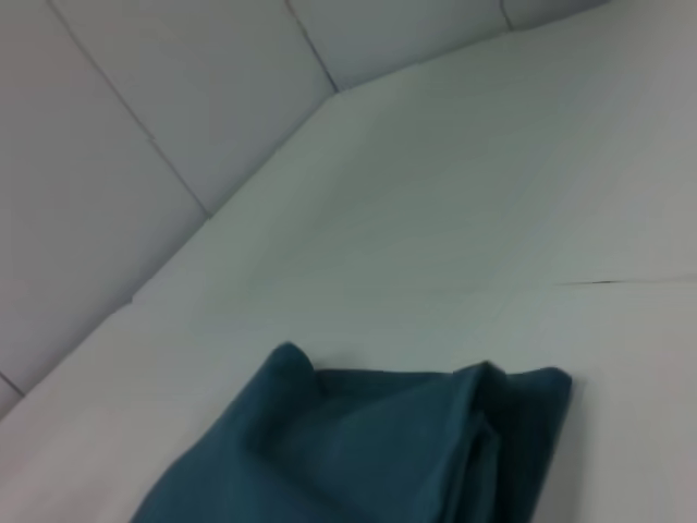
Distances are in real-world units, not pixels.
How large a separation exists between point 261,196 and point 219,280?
8.61 inches

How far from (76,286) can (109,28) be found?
0.376m

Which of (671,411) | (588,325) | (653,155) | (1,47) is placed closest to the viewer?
(671,411)

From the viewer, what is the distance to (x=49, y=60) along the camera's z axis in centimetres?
90.8

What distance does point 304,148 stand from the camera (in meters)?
1.082

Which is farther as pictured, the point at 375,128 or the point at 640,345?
the point at 375,128

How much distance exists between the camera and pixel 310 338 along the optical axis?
1.960 ft

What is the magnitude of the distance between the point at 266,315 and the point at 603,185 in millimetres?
347

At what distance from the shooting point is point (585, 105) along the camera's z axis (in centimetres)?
68.2

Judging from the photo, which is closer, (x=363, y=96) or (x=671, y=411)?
(x=671, y=411)

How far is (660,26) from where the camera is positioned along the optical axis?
0.737m

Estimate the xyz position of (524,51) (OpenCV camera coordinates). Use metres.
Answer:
(0.229, -0.288, 0.900)

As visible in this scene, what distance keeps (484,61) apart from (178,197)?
0.502 meters

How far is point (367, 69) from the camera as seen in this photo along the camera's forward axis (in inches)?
46.53

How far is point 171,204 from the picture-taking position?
1.018m

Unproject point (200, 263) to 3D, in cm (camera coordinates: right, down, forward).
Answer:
(-21.3, -0.1, 90.9)

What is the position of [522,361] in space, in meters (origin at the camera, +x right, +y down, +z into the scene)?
(0.110, 0.064, 0.436)

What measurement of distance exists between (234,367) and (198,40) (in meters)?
0.643

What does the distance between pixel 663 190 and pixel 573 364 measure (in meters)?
0.178

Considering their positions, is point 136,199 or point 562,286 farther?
point 136,199

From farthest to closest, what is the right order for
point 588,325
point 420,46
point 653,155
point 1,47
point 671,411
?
1. point 420,46
2. point 1,47
3. point 653,155
4. point 588,325
5. point 671,411

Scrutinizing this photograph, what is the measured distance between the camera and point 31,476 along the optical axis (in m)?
0.664

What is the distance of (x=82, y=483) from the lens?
0.603 metres
